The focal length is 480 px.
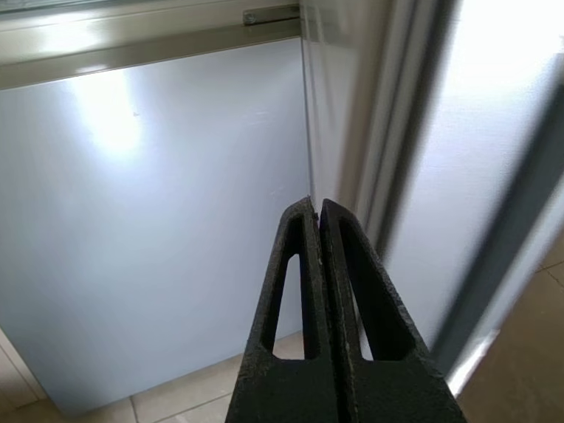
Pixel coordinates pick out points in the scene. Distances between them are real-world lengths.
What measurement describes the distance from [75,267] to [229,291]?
11.95 inches

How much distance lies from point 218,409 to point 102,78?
0.76 metres

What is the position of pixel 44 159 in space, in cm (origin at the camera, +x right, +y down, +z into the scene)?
(-30.6, -6.8, 62.3)

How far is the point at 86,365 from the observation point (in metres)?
0.92

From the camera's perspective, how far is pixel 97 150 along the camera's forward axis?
2.121 feet

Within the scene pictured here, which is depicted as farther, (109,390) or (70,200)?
(109,390)

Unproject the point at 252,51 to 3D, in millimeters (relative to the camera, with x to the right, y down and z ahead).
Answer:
(-39, -214, 651)

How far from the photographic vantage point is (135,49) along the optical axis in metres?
0.63

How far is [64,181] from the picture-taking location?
0.66 m

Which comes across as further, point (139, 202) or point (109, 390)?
point (109, 390)

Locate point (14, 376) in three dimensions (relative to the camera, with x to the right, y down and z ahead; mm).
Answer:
(-551, 340, 978)

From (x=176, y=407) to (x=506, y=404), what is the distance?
2.418 ft

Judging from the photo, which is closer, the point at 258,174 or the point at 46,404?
the point at 258,174

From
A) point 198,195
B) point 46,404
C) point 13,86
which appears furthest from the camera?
point 46,404

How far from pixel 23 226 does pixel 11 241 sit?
32 millimetres

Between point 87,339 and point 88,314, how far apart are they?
0.07 metres

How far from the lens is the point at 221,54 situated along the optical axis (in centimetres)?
63.6

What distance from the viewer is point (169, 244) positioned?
80.6 cm

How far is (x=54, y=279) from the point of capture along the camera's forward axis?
75.4cm

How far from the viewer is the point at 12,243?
0.68 meters

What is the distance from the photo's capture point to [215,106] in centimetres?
67.9

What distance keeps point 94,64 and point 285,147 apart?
1.007 feet

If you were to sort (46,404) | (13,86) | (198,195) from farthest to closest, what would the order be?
(46,404)
(198,195)
(13,86)
